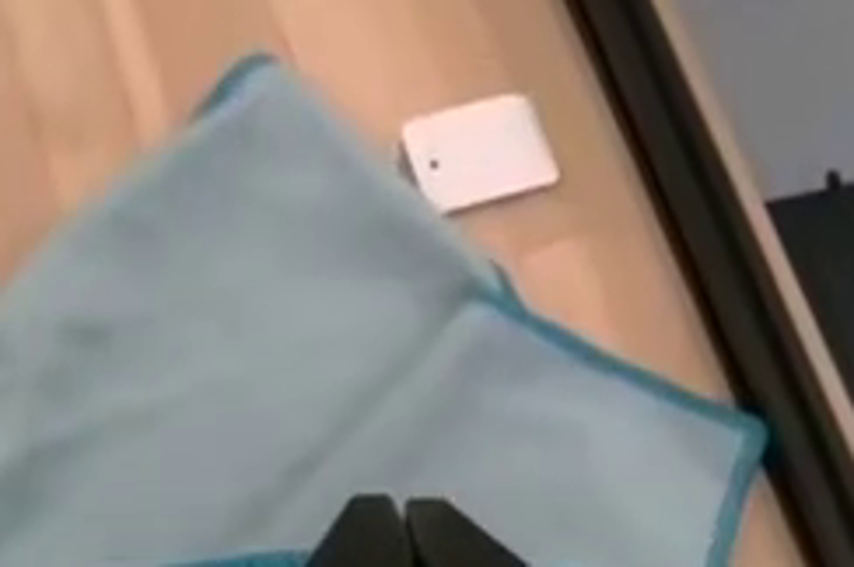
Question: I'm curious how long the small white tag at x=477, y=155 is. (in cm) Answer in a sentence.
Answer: My estimate is 5.0 cm.

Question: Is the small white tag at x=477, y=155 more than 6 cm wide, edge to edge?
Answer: no

